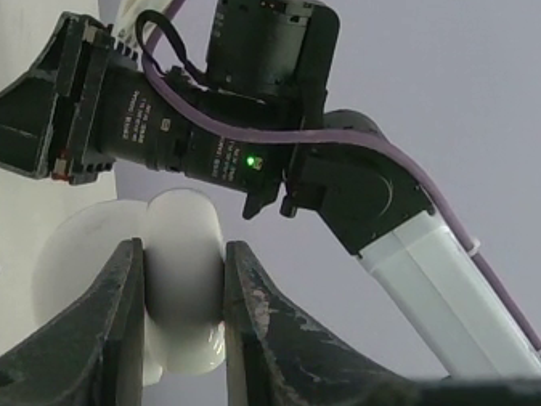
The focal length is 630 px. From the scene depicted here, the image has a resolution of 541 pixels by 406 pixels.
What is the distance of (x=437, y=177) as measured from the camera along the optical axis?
87.4cm

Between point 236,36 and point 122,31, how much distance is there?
0.076m

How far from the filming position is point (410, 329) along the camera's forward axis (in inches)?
34.46

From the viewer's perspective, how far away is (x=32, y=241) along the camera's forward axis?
1.691 feet

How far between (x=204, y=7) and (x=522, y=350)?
25.02 inches

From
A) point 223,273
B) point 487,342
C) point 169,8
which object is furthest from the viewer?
point 487,342

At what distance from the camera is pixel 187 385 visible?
0.886 metres

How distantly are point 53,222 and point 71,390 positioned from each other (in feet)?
1.763

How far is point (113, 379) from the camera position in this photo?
73 millimetres

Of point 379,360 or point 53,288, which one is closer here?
point 53,288

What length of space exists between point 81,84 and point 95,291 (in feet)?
0.919

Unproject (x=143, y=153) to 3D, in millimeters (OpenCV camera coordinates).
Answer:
(-76, -30, 369)

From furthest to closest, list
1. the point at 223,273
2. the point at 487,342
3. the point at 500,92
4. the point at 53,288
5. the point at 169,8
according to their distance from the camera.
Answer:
the point at 500,92
the point at 487,342
the point at 169,8
the point at 53,288
the point at 223,273

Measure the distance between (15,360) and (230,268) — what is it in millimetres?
53

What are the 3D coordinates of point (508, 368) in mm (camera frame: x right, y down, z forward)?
(151, 106, 428)

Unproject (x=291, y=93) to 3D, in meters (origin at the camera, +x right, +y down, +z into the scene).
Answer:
(0.011, -0.062, 0.358)

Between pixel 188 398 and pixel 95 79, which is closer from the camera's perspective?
pixel 95 79

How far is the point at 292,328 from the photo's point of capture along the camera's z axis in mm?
95

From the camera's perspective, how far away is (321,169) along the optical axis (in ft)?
1.168

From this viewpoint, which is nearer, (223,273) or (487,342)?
(223,273)

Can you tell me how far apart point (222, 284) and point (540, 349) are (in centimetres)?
39.0

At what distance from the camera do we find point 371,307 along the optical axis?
875 millimetres

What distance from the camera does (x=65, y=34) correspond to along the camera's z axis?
1.154ft
